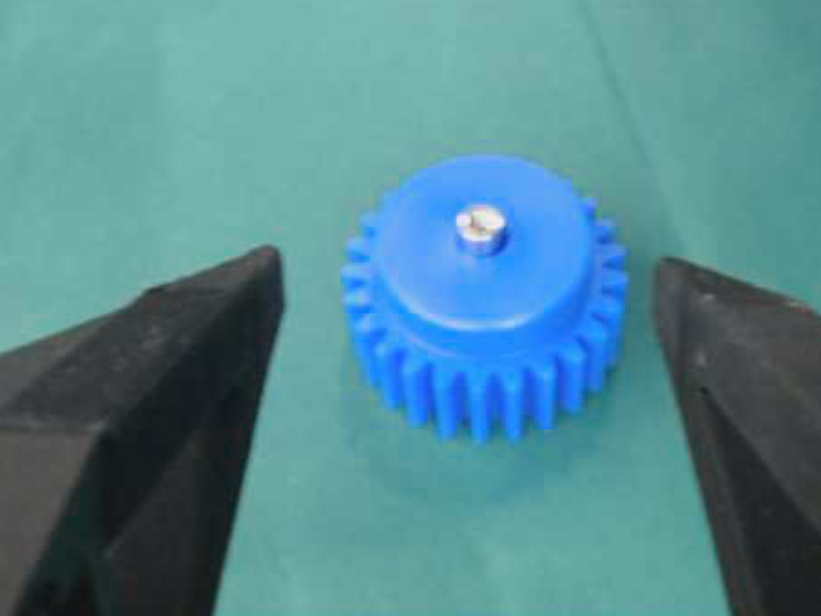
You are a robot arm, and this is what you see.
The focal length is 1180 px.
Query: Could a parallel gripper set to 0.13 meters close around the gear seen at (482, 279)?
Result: yes
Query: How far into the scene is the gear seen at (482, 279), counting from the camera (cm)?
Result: about 30.8 centimeters
